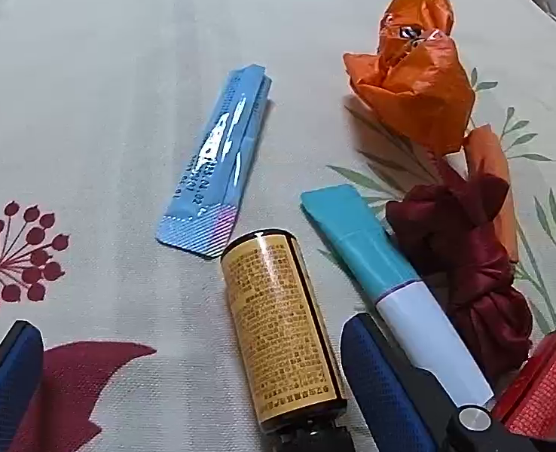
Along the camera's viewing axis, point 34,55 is 20.6 cm out.
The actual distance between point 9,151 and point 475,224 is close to 17.8 cm.
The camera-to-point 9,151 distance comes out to 16.5 cm.
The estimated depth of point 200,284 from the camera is 14.3 cm.
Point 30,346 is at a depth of 10.1 cm.
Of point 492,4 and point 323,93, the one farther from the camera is point 492,4.
